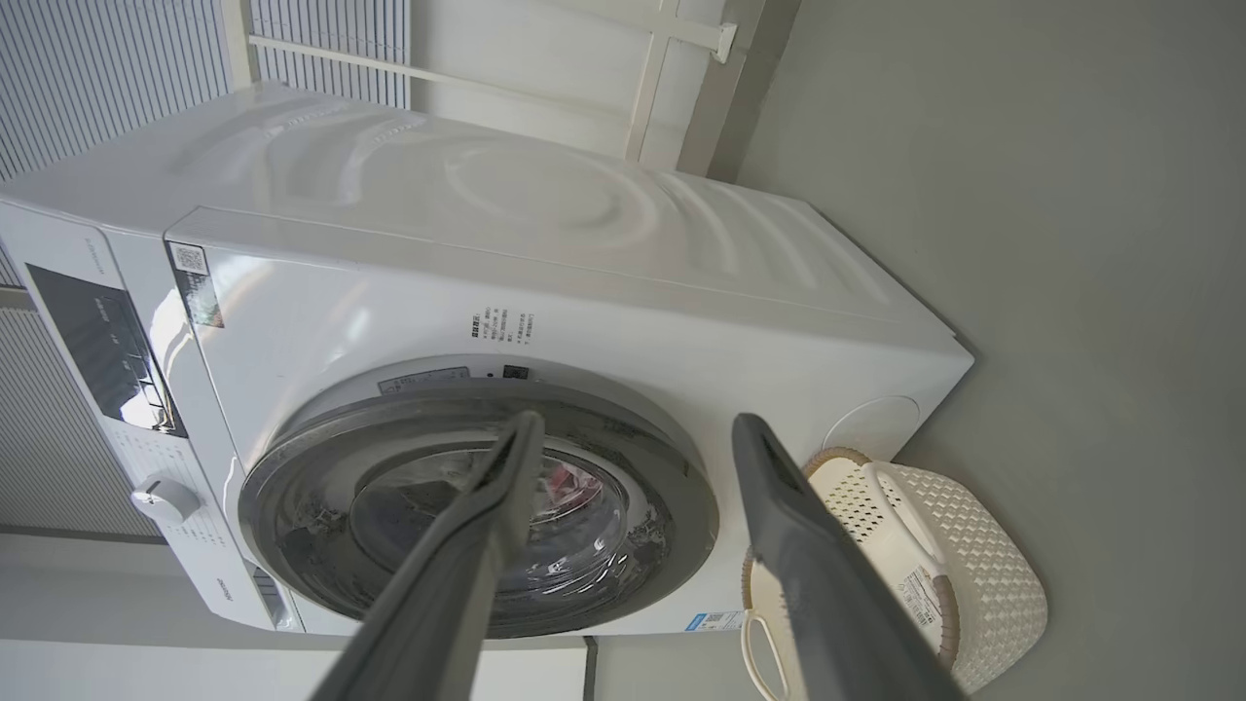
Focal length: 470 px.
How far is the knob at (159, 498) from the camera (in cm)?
42.2
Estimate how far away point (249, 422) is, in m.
0.41
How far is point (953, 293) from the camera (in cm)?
52.6
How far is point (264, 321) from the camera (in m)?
0.35
